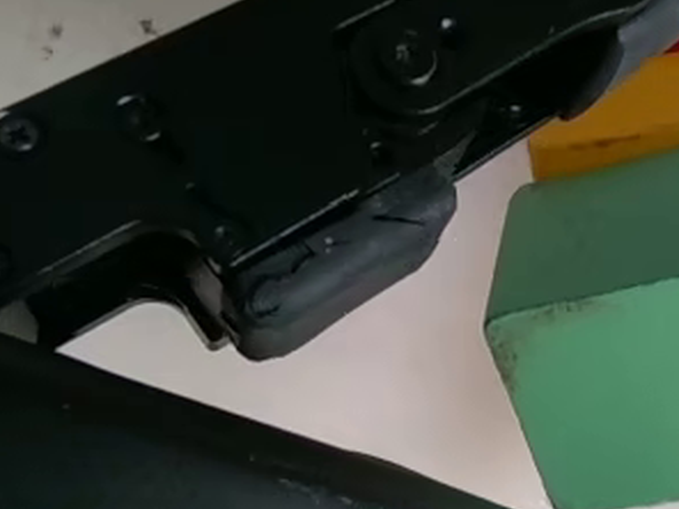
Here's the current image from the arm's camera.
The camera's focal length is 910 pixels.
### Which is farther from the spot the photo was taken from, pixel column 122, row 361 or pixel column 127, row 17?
Probably pixel column 122, row 361.

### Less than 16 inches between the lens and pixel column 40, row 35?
yes

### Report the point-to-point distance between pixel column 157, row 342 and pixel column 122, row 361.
I'd say 0.8 inches.

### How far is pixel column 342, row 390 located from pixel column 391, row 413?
Estimated: 0.8 inches.

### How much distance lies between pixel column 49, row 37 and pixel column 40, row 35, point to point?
Estimated: 0.1 inches.

